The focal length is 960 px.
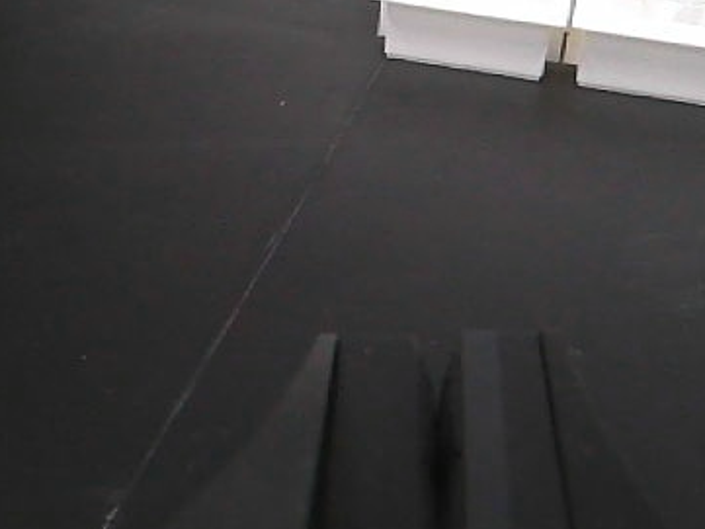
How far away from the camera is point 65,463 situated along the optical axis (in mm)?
374

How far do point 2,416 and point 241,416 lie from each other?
0.089m

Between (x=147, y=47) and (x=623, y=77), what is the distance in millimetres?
377

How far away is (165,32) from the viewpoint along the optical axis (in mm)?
791

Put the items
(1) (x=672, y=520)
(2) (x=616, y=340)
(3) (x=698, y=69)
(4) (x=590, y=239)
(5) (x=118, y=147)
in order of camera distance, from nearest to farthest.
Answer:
(1) (x=672, y=520) → (2) (x=616, y=340) → (4) (x=590, y=239) → (5) (x=118, y=147) → (3) (x=698, y=69)

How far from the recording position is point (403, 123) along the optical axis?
66.6 cm

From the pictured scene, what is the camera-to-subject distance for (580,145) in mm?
657

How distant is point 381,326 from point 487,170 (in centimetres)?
19.1

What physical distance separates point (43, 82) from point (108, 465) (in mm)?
381

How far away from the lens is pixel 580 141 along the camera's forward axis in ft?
2.179

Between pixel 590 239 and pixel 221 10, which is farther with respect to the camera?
pixel 221 10

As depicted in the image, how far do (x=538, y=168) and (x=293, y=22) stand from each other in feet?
1.048

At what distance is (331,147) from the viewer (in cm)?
62.4

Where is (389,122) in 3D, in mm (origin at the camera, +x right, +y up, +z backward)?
(25, 99, -668)

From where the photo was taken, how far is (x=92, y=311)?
455 millimetres

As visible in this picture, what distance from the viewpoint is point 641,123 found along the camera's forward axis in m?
0.704

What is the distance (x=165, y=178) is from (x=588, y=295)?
0.250 m

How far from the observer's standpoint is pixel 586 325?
47.0 centimetres

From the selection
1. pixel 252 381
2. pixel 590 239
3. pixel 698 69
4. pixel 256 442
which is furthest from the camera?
pixel 698 69

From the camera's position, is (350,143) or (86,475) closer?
(86,475)

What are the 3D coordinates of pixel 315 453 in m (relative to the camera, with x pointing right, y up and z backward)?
(-0.003, -0.018, -0.094)

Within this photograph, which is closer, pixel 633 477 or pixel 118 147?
pixel 633 477

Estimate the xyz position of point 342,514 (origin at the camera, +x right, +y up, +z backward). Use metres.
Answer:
(-0.001, -0.022, -0.090)
